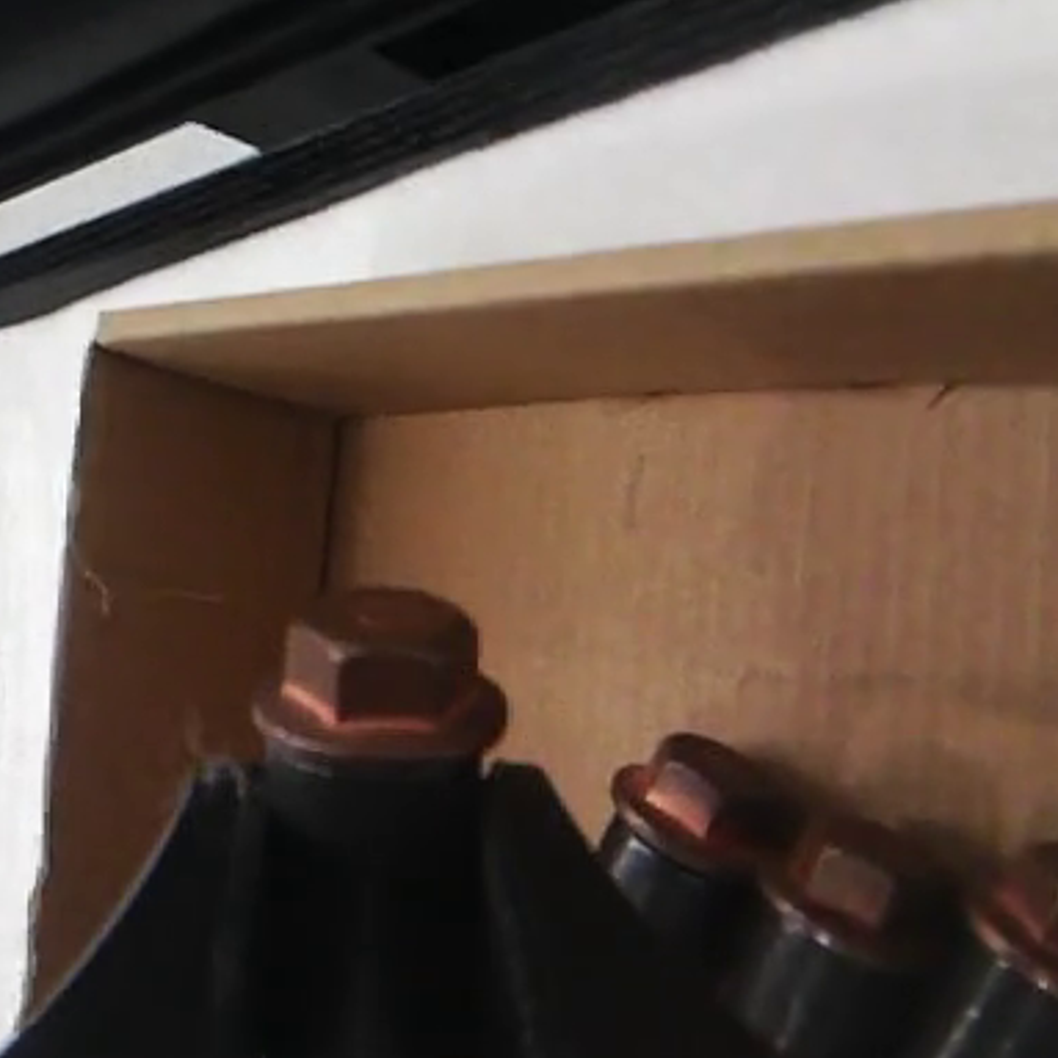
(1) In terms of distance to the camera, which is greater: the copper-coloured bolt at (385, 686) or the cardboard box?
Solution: That's the cardboard box.
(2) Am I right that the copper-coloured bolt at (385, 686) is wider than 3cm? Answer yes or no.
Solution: No.
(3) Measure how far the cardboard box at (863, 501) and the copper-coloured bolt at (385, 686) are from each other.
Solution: I get 7.7cm.
